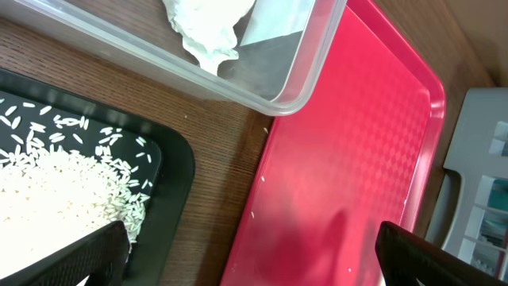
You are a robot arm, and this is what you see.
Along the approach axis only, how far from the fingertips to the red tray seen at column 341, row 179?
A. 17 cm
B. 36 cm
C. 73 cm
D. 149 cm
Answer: A
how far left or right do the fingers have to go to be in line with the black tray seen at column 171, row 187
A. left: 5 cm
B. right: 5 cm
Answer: A
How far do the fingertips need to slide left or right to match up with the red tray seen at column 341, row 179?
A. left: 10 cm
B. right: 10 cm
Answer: B
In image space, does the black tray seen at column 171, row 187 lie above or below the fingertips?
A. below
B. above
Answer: B
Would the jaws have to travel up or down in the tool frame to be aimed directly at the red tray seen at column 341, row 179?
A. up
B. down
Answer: B
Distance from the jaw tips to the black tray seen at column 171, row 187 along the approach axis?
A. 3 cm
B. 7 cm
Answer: B
